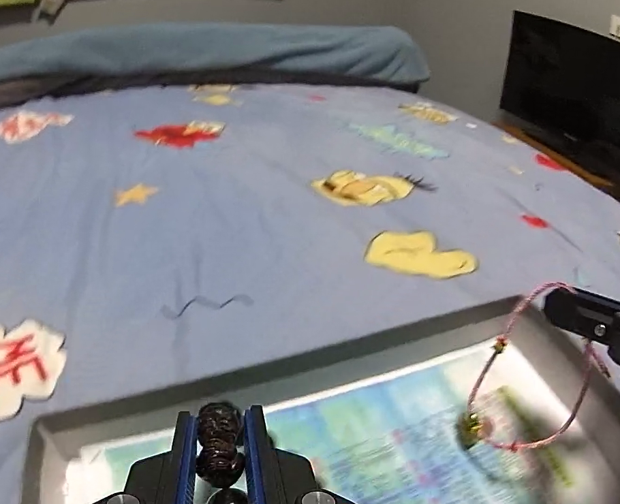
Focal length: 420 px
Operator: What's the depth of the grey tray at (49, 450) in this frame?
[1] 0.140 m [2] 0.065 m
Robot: 1
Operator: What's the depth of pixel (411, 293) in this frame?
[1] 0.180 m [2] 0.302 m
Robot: 2
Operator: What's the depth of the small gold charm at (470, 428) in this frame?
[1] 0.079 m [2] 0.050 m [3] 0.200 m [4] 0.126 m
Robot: 3
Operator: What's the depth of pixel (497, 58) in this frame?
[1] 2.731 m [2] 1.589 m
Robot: 2
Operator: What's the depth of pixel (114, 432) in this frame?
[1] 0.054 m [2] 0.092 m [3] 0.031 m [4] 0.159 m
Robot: 4
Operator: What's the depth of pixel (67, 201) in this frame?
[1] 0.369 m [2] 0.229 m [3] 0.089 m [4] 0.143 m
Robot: 1
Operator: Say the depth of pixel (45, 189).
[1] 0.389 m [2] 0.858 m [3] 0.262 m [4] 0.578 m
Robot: 1
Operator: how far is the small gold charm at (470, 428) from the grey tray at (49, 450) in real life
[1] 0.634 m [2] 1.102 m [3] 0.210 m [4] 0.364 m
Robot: 3
